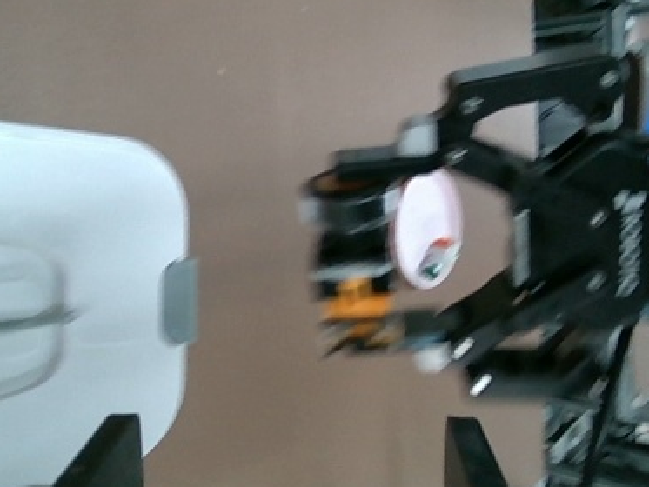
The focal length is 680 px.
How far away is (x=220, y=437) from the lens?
753 millimetres

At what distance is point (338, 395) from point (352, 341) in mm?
642

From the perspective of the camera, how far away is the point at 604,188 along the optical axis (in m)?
0.251

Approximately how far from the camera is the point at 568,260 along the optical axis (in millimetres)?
258

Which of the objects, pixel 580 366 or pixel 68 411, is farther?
pixel 68 411

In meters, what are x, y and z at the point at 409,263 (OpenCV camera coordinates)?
(0.128, 0.029, 1.014)

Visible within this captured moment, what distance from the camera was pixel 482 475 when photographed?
129 mm

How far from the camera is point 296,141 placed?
82.4 cm

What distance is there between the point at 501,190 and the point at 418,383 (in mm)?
830

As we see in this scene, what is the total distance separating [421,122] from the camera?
0.263 m

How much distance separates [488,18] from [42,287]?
3.255ft

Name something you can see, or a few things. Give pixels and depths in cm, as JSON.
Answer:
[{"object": "switch", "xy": [361, 303], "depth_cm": 28.2}]

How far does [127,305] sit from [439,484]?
0.801 m

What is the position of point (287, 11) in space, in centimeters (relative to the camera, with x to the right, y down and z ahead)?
(-4.4, -28.0, 80.2)

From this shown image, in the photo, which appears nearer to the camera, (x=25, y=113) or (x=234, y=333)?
(x=25, y=113)

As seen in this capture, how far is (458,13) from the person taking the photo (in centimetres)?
110.7

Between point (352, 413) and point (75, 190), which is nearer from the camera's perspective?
point (75, 190)

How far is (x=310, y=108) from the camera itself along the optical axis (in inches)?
33.09
